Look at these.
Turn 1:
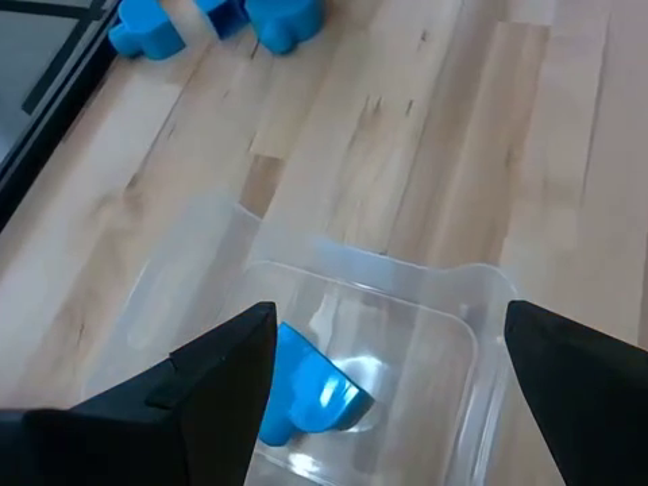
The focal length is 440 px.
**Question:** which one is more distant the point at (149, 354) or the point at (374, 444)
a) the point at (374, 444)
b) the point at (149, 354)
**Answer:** b

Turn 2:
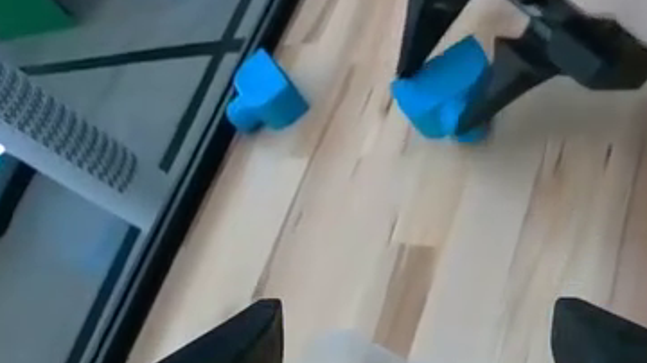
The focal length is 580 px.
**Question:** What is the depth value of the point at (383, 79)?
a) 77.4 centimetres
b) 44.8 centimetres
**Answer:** b

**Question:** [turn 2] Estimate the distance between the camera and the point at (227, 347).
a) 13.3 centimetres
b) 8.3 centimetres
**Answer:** b

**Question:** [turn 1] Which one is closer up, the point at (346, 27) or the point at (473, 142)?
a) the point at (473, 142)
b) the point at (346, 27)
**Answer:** a

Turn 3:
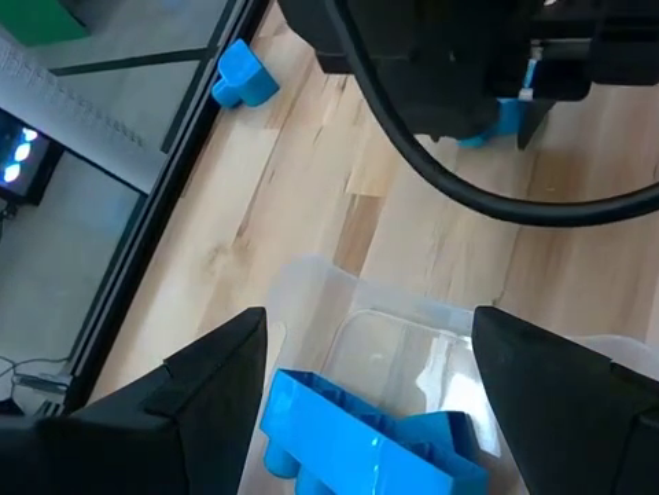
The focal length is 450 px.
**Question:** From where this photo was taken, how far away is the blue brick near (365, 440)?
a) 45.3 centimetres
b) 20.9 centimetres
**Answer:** b

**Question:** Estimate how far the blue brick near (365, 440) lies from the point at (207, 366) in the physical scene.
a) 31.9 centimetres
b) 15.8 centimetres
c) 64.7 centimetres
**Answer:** b

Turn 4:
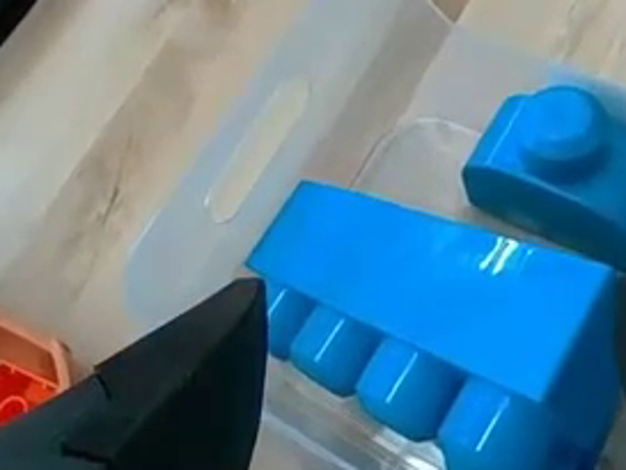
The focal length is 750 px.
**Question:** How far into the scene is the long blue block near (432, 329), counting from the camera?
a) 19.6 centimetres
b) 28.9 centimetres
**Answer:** a

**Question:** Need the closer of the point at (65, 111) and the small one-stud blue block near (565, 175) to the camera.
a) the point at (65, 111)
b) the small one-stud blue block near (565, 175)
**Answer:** b

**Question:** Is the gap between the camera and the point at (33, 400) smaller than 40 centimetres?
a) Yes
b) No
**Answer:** a

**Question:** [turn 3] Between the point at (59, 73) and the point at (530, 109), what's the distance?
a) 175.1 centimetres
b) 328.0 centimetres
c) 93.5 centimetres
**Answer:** b

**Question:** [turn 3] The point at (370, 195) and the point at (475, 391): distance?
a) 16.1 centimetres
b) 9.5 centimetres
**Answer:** a

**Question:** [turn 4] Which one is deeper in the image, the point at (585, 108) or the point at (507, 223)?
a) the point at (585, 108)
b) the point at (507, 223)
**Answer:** b

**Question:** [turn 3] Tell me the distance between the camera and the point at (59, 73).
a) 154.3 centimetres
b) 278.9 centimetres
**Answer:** b

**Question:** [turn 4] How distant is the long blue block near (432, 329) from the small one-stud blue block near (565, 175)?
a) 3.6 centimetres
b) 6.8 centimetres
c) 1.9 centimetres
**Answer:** b

